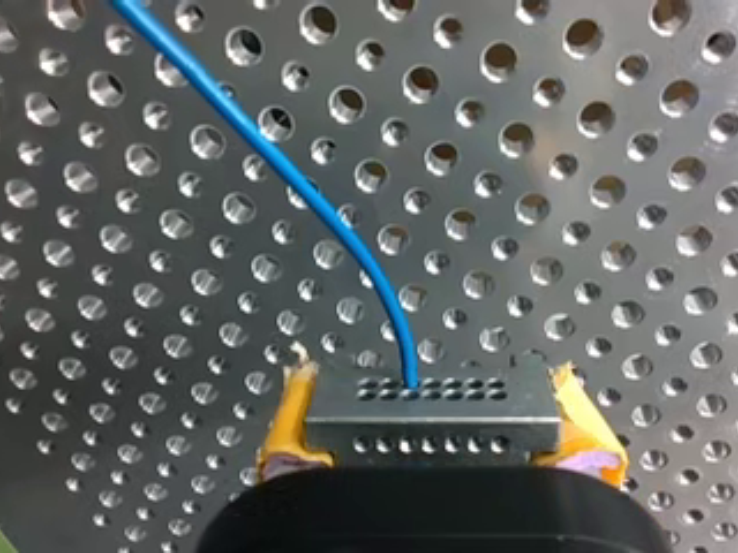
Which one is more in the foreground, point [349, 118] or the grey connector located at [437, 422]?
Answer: the grey connector located at [437, 422]
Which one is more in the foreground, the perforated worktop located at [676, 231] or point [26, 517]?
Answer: the perforated worktop located at [676, 231]
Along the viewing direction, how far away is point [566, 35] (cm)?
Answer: approximately 16.6 centimeters
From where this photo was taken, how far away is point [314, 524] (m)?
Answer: approximately 0.086 meters
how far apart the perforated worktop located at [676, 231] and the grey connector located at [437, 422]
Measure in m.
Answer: approximately 0.106 meters
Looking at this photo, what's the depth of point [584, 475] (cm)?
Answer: approximately 9.1 centimeters
